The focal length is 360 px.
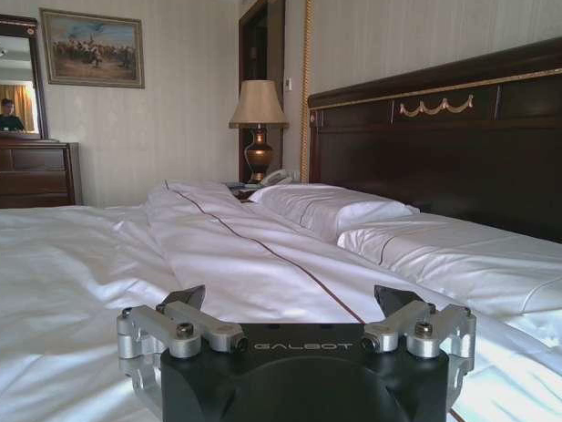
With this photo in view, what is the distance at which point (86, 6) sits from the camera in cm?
305.9

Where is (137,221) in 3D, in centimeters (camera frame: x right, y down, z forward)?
(-50.9, 3.9, 125.8)

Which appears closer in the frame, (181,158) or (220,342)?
(220,342)

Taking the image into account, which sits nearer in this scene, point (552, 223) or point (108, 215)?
point (552, 223)

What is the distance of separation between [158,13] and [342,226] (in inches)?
120.88

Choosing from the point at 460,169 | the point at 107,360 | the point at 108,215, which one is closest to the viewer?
the point at 107,360

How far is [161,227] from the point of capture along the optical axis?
3.379ft

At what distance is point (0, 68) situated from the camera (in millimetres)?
2884

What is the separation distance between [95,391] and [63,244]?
2.224ft

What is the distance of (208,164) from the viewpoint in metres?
3.728

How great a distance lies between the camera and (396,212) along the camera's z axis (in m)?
1.404

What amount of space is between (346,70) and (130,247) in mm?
1450

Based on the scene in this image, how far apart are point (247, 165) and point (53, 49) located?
6.524ft

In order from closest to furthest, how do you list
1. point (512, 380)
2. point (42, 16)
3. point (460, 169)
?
point (512, 380), point (460, 169), point (42, 16)

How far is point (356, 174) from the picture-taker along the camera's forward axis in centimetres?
180.3

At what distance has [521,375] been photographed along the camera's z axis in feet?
1.262

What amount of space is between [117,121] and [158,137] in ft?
1.287

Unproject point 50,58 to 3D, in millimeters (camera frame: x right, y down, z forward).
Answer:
(-1994, -1319, 3019)

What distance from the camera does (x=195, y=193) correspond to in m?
1.320

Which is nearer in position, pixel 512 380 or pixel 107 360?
pixel 512 380

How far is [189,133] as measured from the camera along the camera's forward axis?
3598 millimetres

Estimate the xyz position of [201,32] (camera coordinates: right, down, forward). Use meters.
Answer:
(-0.776, -1.752, 3.461)

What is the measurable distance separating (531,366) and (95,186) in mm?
3624
